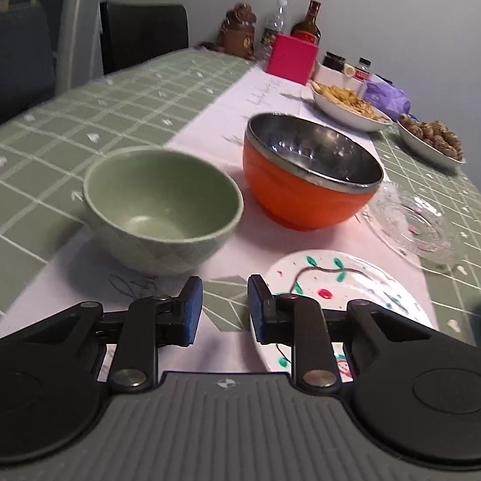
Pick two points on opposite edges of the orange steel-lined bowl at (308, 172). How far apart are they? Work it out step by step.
Physical size ≈ 11.1 cm
Edge pixels: (242, 152), (369, 201)
Size in the image = √((369 - 242)² + (201 - 152)²) = 136 px
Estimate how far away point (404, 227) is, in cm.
33.7
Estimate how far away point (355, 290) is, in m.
0.230
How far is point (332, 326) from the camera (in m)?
0.096
